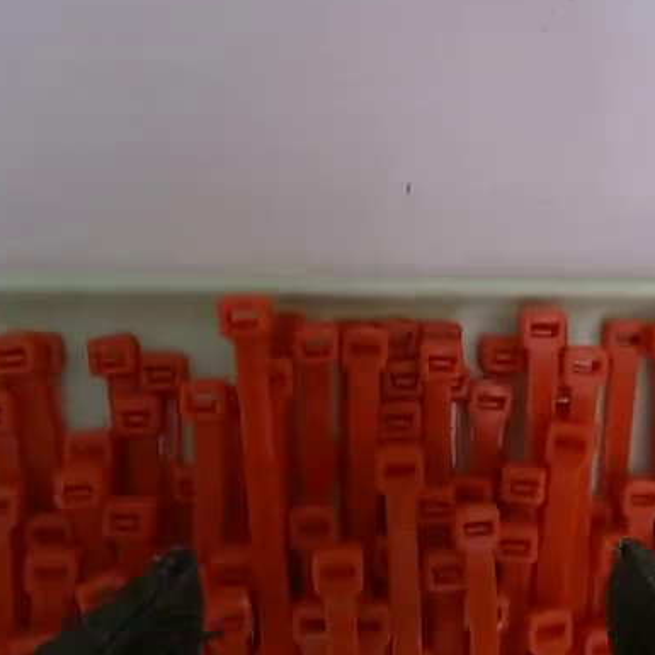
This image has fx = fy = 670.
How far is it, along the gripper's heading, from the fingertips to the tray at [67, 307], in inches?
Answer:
2.2
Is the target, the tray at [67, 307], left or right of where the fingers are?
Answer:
left
